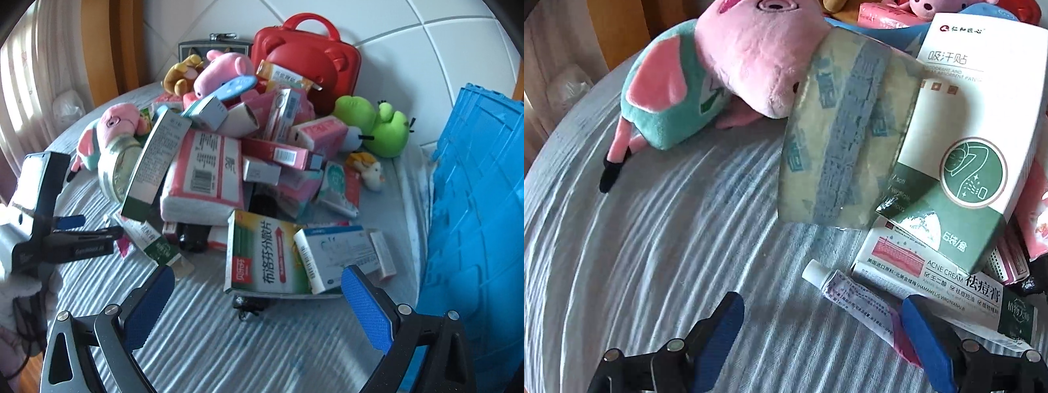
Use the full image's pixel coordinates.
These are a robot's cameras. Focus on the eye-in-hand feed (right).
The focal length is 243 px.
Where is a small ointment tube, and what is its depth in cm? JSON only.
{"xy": [853, 300], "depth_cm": 11.3}
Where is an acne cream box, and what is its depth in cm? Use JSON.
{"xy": [950, 288], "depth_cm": 10.9}
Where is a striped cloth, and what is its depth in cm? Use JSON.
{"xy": [662, 264], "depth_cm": 12.0}
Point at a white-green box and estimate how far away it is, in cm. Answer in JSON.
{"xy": [971, 134], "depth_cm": 8.6}
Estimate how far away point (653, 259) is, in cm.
12.0
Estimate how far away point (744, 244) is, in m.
0.130
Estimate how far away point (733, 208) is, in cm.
14.0
